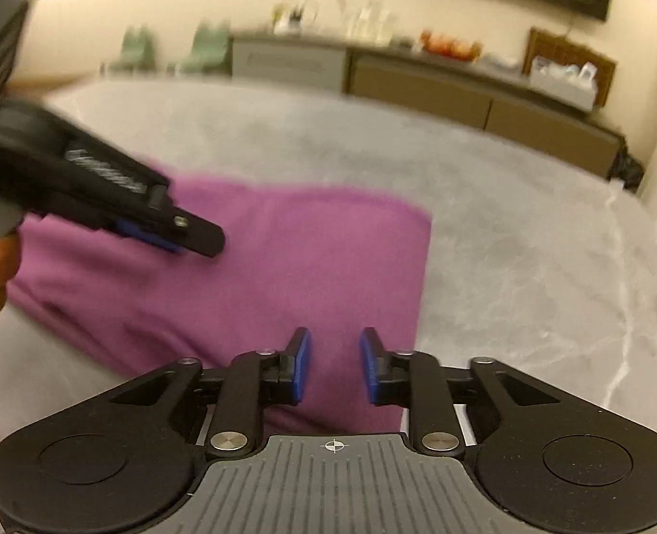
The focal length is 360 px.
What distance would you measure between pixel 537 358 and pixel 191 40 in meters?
2.463

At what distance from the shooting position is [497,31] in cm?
124.6

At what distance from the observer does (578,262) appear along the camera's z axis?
0.350m

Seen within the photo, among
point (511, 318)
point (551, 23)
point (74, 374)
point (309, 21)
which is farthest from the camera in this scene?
point (309, 21)

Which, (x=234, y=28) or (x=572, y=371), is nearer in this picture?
(x=572, y=371)

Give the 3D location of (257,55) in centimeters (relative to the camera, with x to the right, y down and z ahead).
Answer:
(-34.4, -100.3, 147.4)

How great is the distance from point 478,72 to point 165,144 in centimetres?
127.1

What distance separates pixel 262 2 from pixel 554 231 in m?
1.947

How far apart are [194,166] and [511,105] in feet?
4.011

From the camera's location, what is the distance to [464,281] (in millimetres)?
306

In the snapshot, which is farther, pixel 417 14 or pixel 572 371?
pixel 417 14

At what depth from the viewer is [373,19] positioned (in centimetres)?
144.4

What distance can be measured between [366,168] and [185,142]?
27.0cm

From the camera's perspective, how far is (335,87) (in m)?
1.431

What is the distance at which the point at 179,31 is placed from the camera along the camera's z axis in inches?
72.40

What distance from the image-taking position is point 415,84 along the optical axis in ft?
4.133

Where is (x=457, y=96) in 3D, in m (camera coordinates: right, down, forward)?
(0.496, -0.662, 1.215)

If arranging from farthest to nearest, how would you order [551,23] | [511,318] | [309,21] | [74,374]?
[309,21]
[551,23]
[511,318]
[74,374]

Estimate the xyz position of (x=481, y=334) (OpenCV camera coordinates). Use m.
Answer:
(0.121, 0.053, 0.263)

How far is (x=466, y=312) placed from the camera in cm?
27.9

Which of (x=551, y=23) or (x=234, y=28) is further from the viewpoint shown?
(x=234, y=28)

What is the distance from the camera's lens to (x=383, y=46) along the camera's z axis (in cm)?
133.0

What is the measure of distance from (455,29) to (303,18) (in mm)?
783
